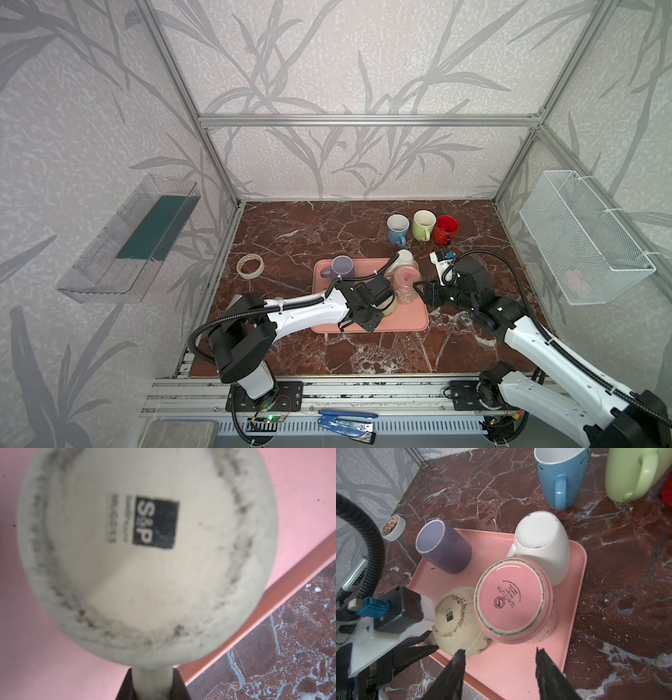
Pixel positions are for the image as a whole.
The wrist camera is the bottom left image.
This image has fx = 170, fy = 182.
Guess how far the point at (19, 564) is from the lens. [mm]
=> 123 millimetres.
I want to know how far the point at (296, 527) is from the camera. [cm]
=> 13.6 centimetres.
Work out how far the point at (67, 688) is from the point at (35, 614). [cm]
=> 6.5 centimetres.
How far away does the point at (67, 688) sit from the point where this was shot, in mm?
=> 132 millimetres.
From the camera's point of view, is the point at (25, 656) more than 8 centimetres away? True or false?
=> True.
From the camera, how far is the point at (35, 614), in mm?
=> 126 millimetres.
